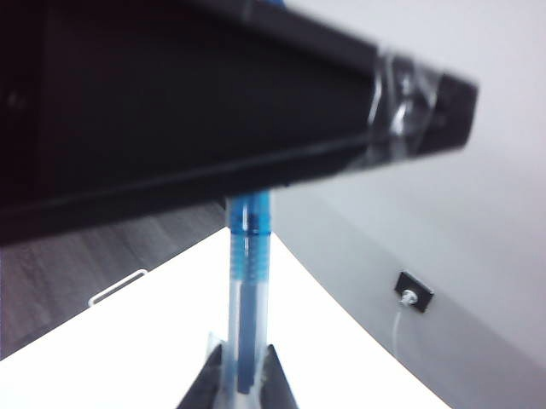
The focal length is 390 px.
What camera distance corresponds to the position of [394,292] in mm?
958

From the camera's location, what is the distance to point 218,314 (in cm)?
52.8

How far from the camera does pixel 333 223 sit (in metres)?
1.052

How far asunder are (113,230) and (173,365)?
111.0cm

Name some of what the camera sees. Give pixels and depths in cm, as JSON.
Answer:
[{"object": "white worktop", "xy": [154, 342], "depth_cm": 49.6}, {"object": "big black bar", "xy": [214, 112], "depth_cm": 6.7}]

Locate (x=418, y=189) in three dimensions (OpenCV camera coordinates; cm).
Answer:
(28.1, -2.7, 77.6)

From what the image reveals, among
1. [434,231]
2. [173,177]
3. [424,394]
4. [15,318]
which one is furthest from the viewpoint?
[15,318]

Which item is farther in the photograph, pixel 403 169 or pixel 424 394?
pixel 403 169

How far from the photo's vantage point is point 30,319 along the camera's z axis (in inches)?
46.80

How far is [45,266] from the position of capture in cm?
134.1

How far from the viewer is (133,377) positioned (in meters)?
0.463

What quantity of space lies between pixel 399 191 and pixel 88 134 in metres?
0.805

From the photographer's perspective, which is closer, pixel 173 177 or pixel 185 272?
pixel 173 177

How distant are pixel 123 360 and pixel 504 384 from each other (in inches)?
29.30

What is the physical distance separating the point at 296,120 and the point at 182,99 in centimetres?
2.0

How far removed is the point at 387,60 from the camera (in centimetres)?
6.9

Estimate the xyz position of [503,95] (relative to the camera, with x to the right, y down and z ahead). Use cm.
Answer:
(33.1, -15.8, 57.2)

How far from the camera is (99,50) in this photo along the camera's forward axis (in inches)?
2.50
